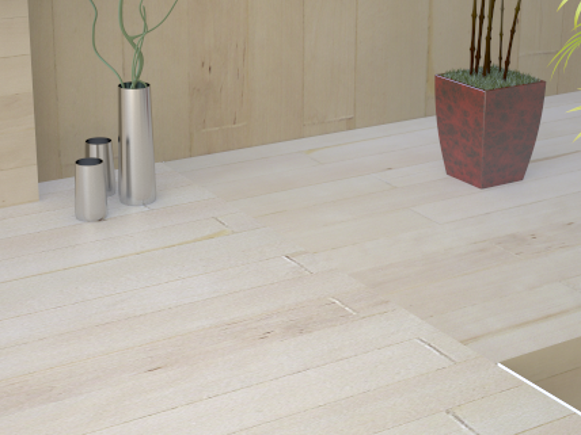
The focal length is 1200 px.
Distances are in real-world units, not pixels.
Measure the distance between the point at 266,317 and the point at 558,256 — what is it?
70cm

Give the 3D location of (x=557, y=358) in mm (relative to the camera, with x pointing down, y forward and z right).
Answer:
(259, 2229, 492)

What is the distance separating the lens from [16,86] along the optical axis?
9.20 feet

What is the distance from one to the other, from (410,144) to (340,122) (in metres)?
0.23

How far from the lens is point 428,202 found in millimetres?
2932

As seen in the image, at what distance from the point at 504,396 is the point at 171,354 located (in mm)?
590

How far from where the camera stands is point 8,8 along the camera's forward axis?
273 centimetres

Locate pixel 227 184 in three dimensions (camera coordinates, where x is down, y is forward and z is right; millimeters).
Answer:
(-84, 3048, -160)

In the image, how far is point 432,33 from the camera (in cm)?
358

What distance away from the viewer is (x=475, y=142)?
2.98 metres

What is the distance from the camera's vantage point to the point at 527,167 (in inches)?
121

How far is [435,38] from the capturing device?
3.59 m

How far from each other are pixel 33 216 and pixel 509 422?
4.39 ft

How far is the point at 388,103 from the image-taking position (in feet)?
11.7

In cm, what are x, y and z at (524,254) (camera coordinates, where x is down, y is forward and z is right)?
(8, 262, 51)

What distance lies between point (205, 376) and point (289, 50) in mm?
1445

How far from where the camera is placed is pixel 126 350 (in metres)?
2.18

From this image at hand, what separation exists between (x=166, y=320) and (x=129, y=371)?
0.21 metres
